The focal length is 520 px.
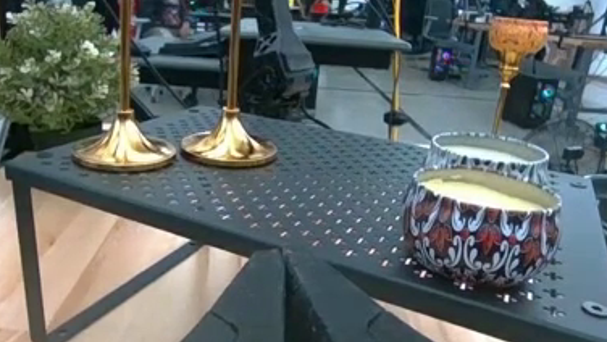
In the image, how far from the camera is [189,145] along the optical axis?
1.153 ft

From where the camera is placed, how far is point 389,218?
283mm

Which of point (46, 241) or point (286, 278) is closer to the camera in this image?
point (286, 278)

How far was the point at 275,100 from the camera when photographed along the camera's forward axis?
712 mm

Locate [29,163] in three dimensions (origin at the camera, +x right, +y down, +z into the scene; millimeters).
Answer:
(-168, -5, 301)

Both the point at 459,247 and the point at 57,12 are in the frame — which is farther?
the point at 57,12

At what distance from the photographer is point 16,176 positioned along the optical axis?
0.974 ft

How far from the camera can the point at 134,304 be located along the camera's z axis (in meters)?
0.409

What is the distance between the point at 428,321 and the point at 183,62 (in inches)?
39.25

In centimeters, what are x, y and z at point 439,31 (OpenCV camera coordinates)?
(135.7, -141.6, 555.2)

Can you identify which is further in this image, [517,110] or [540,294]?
[517,110]

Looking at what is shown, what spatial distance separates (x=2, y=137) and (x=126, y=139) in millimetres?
409

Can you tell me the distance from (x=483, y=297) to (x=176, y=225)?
0.466 ft

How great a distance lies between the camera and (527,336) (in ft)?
0.672

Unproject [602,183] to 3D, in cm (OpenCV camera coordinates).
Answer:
(37.0, 1.6, 70.5)

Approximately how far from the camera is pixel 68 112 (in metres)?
0.542

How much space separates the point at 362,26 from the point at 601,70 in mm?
3845

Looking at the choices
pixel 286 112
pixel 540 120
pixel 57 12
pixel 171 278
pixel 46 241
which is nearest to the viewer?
pixel 171 278

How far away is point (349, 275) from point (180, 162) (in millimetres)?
151

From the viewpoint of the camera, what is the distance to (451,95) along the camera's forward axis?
5.665 m

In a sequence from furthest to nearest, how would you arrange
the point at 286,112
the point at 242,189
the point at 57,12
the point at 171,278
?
the point at 286,112
the point at 57,12
the point at 171,278
the point at 242,189

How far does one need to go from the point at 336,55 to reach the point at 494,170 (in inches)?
40.92

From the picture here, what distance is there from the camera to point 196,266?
47.7 centimetres
